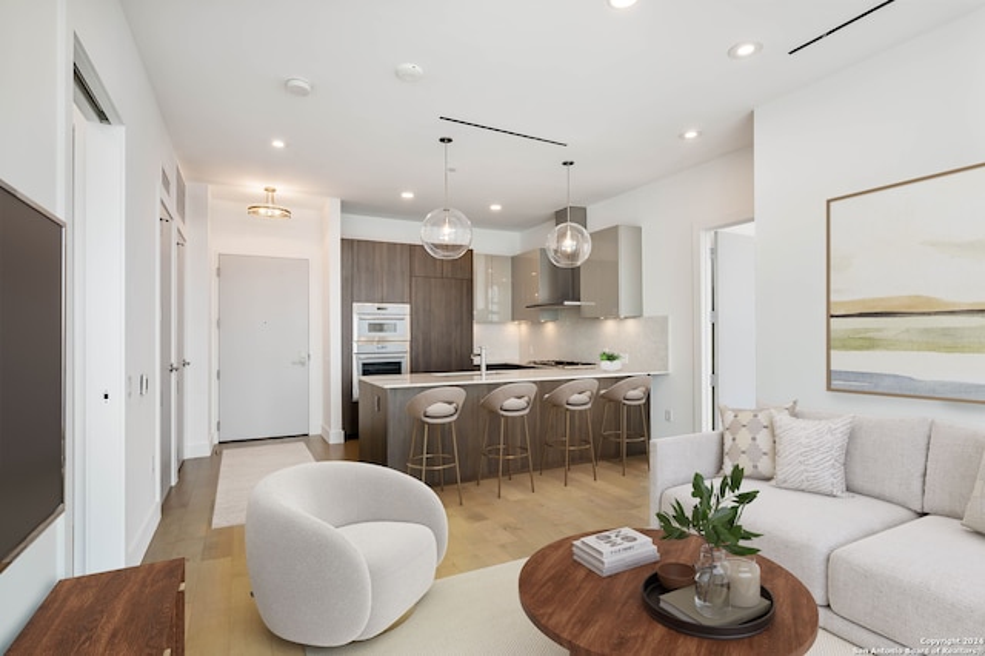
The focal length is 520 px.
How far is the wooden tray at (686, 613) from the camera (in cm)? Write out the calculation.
Opposite edges: (641, 595), (774, 612)
Real span ≈ 37.7 cm
Span in pixels = √((774 - 641)² + (612 - 595)²) = 134 px
Depth = focal length × real span / span in pixels = 520 × 37.7 / 134 = 146.3 cm
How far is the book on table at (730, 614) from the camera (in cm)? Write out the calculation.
Opposite edges: (659, 595), (768, 610)
Real span ≈ 32.3 cm
Span in pixels = √((768 - 659)² + (610 - 595)²) = 110 px
Depth = focal length × real span / span in pixels = 520 × 32.3 / 110 = 152.7 cm
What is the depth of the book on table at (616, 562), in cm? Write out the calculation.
Opposite edges: (572, 556), (659, 559)
Real span ≈ 31.7 cm
Span in pixels = √((659 - 572)² + (559 - 556)²) = 87 px
Depth = focal length × real span / span in pixels = 520 × 31.7 / 87 = 189.5 cm
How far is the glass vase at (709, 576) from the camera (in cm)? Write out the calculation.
Opposite edges: (712, 545), (711, 618)
Real span ≈ 21.7 cm
Span in pixels = √((712 - 711)² + (618 - 545)²) = 73 px
Depth = focal length × real span / span in pixels = 520 × 21.7 / 73 = 154.6 cm
